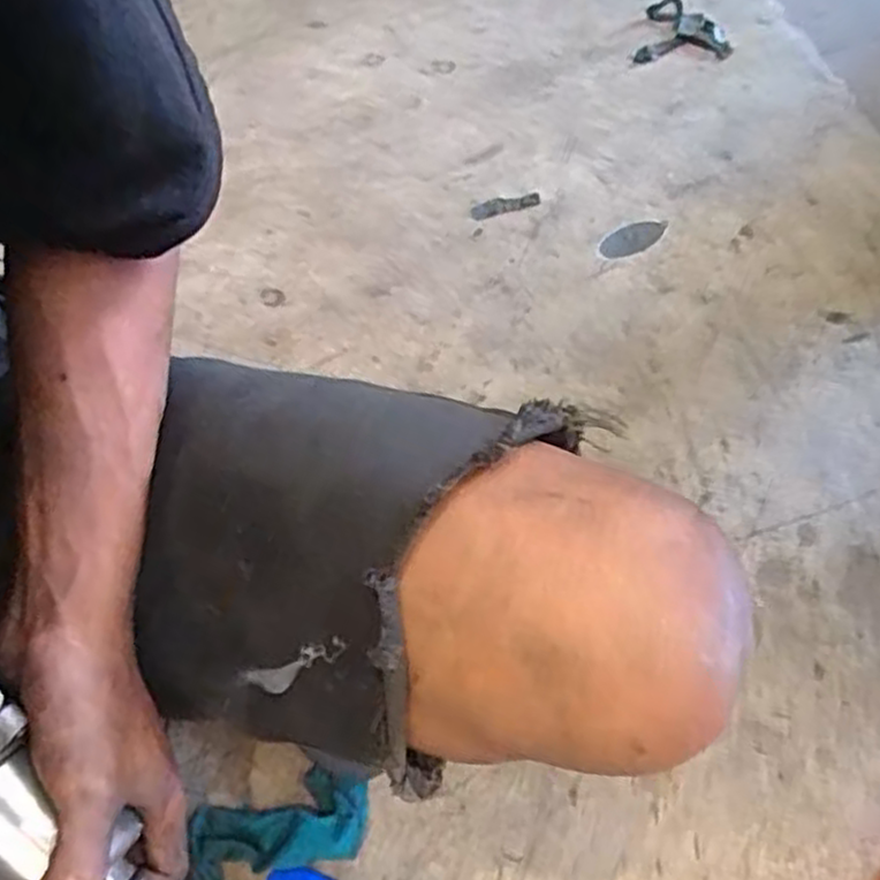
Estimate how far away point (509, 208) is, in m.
0.806
